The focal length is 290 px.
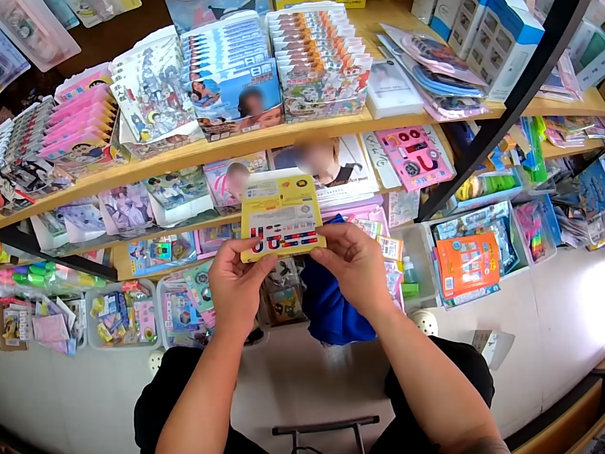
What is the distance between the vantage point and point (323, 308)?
1.705ft

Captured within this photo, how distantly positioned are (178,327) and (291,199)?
0.548 metres

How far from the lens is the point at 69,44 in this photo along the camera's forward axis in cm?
18.6

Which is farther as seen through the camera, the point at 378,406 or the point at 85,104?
the point at 378,406

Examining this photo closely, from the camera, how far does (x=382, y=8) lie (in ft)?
1.341

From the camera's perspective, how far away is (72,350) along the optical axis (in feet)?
2.222

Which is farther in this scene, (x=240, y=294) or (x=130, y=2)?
(x=240, y=294)

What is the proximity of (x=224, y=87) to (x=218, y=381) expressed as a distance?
312 millimetres

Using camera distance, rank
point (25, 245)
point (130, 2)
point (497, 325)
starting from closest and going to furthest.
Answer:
point (130, 2), point (25, 245), point (497, 325)

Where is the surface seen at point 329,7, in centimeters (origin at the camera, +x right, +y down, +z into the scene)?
(3.6, -24.7, 26.1)

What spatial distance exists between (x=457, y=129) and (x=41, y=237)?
93.8cm

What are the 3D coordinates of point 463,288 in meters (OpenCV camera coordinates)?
(0.445, 0.170, 0.704)

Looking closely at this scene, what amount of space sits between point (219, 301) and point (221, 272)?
0.113ft

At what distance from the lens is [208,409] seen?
0.892 feet

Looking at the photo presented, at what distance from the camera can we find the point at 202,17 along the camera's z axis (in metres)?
0.305

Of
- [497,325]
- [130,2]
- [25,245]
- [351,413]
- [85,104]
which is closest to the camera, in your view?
[130,2]

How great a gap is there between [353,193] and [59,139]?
0.433 metres

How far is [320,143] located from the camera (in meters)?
0.485

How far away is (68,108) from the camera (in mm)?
236

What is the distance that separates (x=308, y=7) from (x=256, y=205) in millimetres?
269

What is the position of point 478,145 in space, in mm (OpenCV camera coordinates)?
(323, -144, 448)

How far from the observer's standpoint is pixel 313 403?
0.735 metres

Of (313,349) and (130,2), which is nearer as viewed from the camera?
(130,2)
